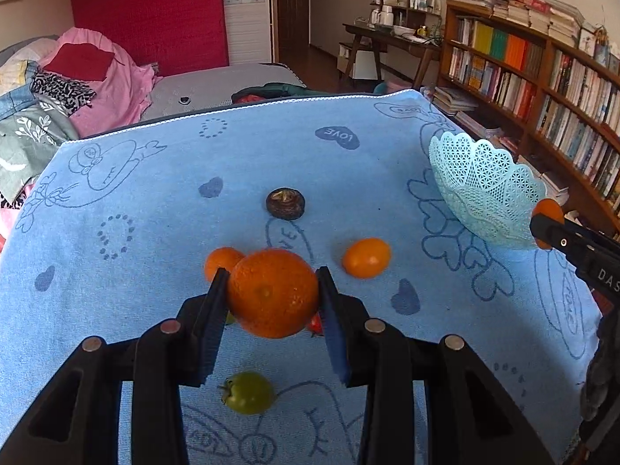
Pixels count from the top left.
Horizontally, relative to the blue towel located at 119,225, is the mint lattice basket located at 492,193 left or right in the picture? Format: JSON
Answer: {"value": "right"}
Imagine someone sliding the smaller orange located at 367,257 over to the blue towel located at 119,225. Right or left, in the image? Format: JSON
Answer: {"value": "left"}
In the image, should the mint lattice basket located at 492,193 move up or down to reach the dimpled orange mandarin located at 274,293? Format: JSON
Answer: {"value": "down"}
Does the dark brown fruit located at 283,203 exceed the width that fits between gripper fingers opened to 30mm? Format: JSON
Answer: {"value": true}
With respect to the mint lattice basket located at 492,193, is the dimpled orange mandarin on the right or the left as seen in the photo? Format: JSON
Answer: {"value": "left"}
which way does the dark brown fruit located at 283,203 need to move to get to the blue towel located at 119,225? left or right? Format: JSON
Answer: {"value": "left"}
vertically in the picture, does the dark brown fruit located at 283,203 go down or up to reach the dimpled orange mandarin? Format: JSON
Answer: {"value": "down"}
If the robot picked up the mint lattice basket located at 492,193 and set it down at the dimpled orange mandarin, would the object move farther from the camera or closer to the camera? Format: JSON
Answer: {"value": "closer"}
